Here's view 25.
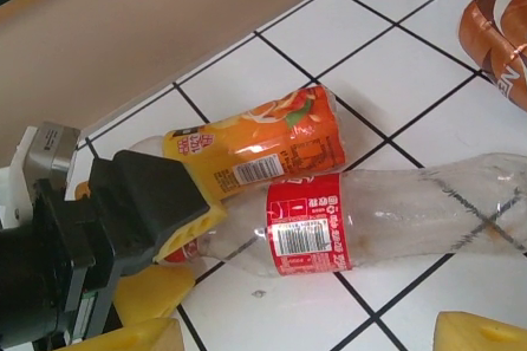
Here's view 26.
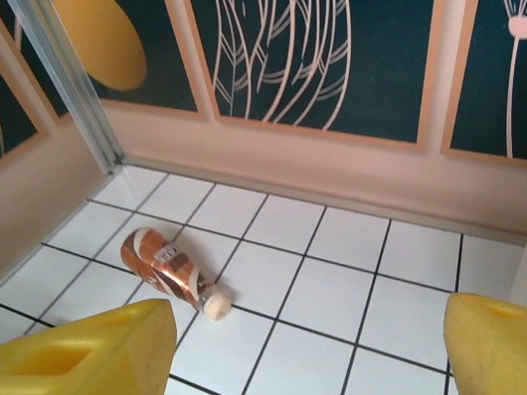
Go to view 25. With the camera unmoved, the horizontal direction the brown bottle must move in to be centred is left.
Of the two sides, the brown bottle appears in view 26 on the left.
